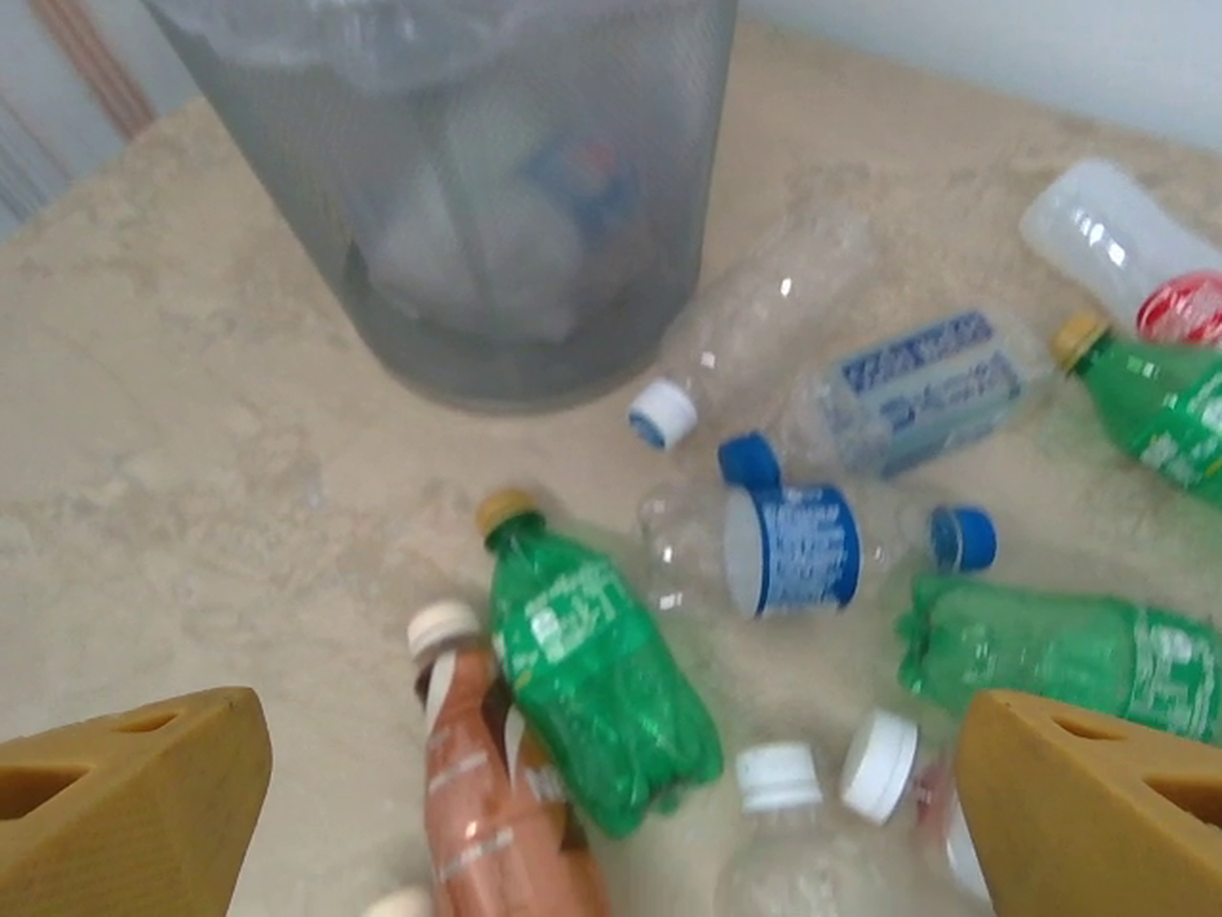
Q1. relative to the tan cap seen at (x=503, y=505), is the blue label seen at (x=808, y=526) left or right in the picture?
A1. right

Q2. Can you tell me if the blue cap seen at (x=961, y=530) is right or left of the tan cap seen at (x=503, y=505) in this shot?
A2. right

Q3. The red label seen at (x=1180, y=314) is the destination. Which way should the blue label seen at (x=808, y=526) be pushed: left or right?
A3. right

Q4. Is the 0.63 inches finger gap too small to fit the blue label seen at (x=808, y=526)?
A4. yes

